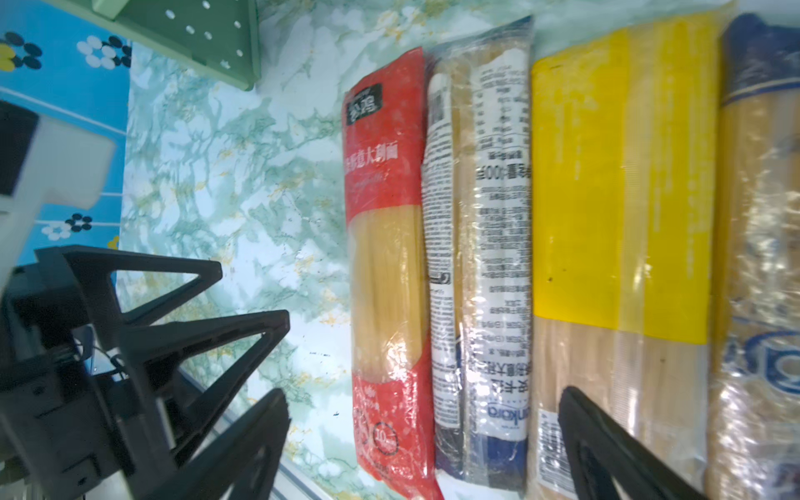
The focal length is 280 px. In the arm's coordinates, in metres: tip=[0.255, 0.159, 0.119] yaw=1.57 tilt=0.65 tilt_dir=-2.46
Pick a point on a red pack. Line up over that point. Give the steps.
Red pack: pixel (384, 260)
Going straight down, the gripper lands at: (472, 343)
Gap right in the picture ≈ -0.058 m
Gap up in the picture ≈ 0.044 m
Picture right, in the arm's axes = (cos(yaw), sin(yaw)) = (cos(1.57), sin(1.57)) = (0.001, 1.000)
Picture up, in the arm's axes = (-sin(yaw), cos(yaw)) = (-1.000, 0.001)
Move = gap right · picture right + gap up · picture up = -0.058 · (0.001, 1.000) + 0.044 · (-1.000, 0.001) = (-0.044, -0.058) m
Target = tip + move = (0.255, 0.159) + (-0.044, -0.058) = (0.211, 0.101) m
Distance to move = √((-0.044)² + (-0.058)²) = 0.073 m
Lined up before the move (within 0.02 m)? 0.073 ≥ 0.02, so no
